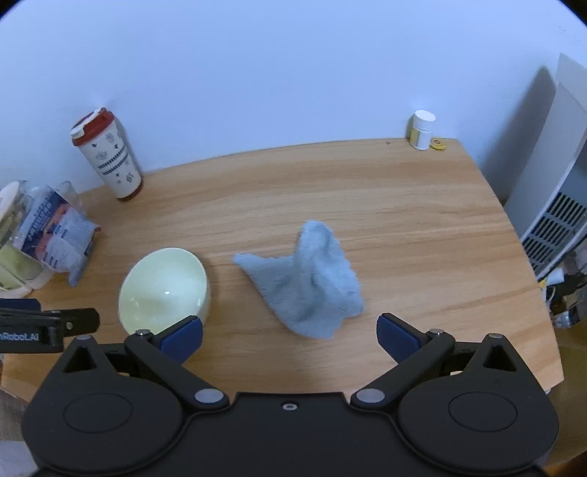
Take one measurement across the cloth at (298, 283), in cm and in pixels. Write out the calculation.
Real size ≈ 9.9 cm
Opposite edges: (269, 307), (342, 250)
Apparent size = √((342 - 269)² + (307 - 250)²) = 93 px
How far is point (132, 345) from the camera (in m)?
0.074
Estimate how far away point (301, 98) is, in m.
0.367
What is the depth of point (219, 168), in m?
0.427
